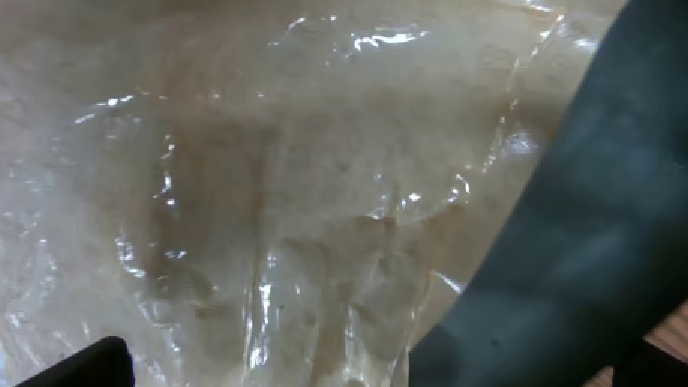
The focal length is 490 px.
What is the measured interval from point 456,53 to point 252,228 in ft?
0.216

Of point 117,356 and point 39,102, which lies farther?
point 39,102

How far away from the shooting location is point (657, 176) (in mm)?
123

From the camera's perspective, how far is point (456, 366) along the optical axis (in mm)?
156

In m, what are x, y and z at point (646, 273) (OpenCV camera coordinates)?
(0.083, 0.022, 0.130)

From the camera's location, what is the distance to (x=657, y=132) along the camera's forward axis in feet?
0.388

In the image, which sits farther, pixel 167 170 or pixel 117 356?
pixel 167 170

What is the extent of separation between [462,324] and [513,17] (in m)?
0.090

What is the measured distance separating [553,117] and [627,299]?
5.7 centimetres

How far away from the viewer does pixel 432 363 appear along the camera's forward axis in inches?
6.17

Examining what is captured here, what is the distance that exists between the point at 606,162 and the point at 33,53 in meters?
0.145

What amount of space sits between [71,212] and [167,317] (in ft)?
0.123

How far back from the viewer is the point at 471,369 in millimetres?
155

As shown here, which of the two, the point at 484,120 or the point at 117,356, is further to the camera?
the point at 484,120

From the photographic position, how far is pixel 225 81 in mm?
119

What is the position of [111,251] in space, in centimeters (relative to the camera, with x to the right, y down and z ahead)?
(-6.1, 1.5, 13.1)

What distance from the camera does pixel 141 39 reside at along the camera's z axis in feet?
0.387

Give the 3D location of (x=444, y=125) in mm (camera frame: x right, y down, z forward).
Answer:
(25, -17, 120)

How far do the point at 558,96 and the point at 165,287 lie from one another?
4.36 inches

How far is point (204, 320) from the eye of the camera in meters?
0.129

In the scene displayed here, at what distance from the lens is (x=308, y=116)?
0.120 m
